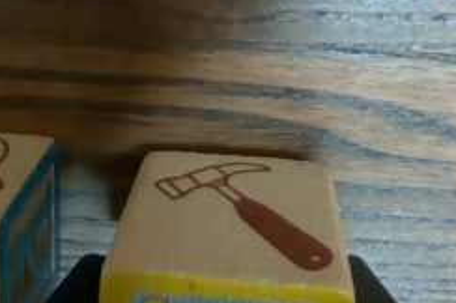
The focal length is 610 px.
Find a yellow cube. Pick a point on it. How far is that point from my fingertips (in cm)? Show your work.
Where the fingertips would meet: at (199, 293), depth: about 9.5 cm
Yellow cube: at (227, 283), depth: about 7.1 cm
Forward = object depth - fingertip depth = 7.1 - 9.5 = -2.4 cm
Right of the fingertips: about 0.3 cm
Down from the fingertips: about -1.0 cm
Distance = sqrt(forward^2 + right^2 + down^2) = sqrt((-2.4)^2 + 0.3^2 + (-1.0)^2) = 2.6 cm
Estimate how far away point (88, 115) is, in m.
0.103
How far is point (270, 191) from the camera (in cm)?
9.1
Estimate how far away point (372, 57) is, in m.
0.098
